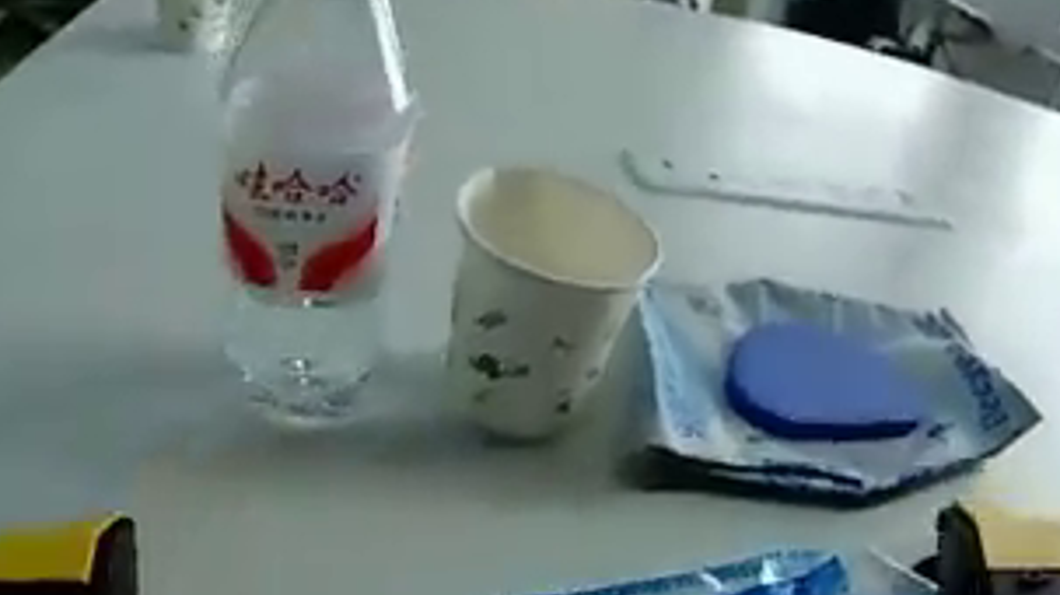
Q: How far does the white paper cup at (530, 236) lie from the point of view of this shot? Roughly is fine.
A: About 27 cm
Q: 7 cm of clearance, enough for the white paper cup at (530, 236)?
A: Yes
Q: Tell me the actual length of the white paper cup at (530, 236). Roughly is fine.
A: About 9 cm
